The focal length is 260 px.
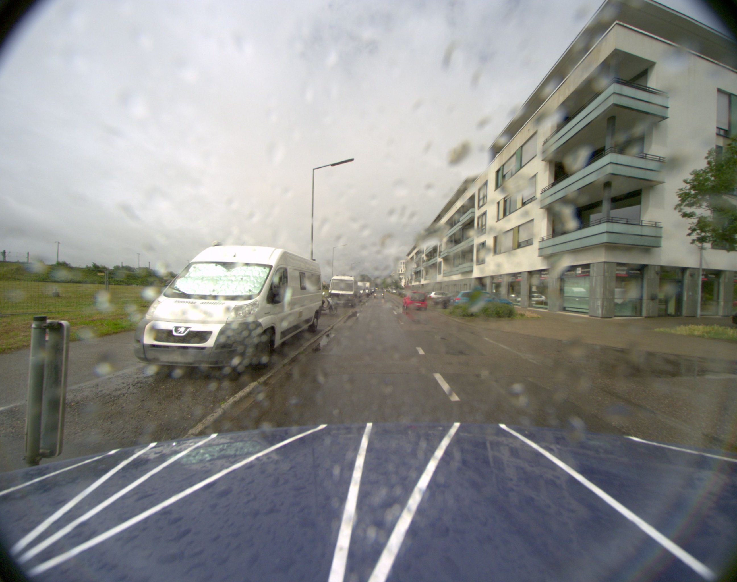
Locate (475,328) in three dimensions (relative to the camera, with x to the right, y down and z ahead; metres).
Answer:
(4.82, 1.58, 11.84)

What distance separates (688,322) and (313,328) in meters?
19.9

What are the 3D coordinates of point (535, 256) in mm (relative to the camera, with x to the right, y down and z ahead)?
(13075, -2982, 20451)

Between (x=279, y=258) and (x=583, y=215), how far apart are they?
72.7 ft

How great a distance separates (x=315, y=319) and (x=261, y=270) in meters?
3.80

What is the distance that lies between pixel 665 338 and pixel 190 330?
14663mm

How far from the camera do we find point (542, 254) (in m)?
18.6

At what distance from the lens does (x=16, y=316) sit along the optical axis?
9.97 m

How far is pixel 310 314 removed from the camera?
7.91 m

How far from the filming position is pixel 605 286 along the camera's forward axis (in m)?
14.0

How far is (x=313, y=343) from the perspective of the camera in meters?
7.76

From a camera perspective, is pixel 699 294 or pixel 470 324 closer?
pixel 470 324

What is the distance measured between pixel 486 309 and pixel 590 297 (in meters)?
6.18

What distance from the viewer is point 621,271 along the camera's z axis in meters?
14.6

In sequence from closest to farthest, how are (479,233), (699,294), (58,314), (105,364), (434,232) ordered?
(105,364) < (58,314) < (699,294) < (479,233) < (434,232)

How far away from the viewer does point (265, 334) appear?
4741mm

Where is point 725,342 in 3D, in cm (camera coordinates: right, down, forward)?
(1168, 158, 849)

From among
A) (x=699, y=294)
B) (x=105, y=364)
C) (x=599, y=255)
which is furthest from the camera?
(x=699, y=294)

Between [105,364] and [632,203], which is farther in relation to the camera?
[632,203]

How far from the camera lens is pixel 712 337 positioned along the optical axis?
913 centimetres

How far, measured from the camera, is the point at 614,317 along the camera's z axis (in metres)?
14.3

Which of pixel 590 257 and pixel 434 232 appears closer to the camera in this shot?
pixel 590 257

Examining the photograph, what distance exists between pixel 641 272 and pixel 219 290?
21.4 meters
